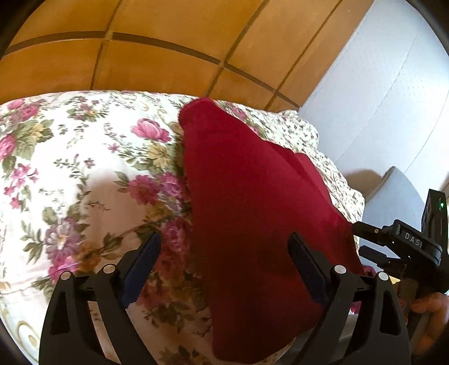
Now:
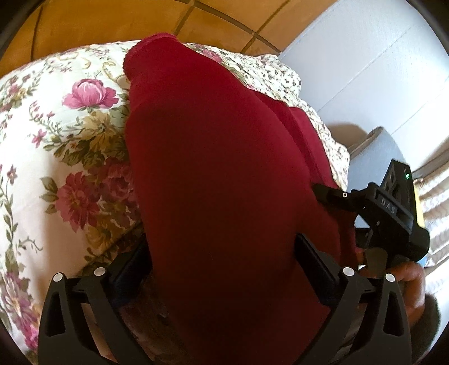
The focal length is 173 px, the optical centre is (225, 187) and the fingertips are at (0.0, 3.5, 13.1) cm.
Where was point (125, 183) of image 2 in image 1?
[177, 187]
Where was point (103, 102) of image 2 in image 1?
[160, 138]
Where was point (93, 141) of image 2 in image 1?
[156, 160]
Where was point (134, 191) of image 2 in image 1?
[184, 193]
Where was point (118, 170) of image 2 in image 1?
[173, 180]
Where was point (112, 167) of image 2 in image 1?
[169, 178]
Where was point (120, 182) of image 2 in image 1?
[174, 186]
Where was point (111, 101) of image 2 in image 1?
[166, 138]
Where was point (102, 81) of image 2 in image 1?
[158, 123]
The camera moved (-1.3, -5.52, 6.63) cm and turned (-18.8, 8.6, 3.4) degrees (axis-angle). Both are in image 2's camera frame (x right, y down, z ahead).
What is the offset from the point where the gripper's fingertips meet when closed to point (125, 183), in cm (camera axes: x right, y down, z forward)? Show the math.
In image 1: (177, 187)
Lens distortion: large, but it has little effect on this depth
Without the rotation = (177, 187) rotated by (18.8, -8.6, -3.4) degrees = (142, 130)
Shift in y = 130 - 183 = -53 px
Pixels from centre = 130 - 187 = -57 px
Depth = (focal length * move down - pixels from centre * move ahead) / shift = (173 * (-5.52) - (-57) * 6.63) / (-53) = (-954.96 - (-377.91)) / (-53) = -577.05 / (-53) = 10.9 cm
Right of the camera: about -7.2 cm
Down from the camera: about -0.3 cm
From the fingertips = (right, down, depth) - fingertips = (-7.2, -0.3, 10.9) - (0.0, 3.5, 13.1) = (-7.2, -3.8, -2.2) cm
Between the fingers? no
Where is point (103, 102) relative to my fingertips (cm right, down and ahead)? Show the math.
In image 1: (160, 138)
Lens distortion: too large to triangulate
Depth by eye: about 13.5 cm
Right of the camera: about -13.2 cm
Down from the camera: about -9.1 cm
From the fingertips = (right, down, depth) - fingertips = (-13.2, -9.1, 13.5) - (0.0, 3.5, 13.1) = (-13.2, -12.6, 0.4) cm
Between the fingers? no
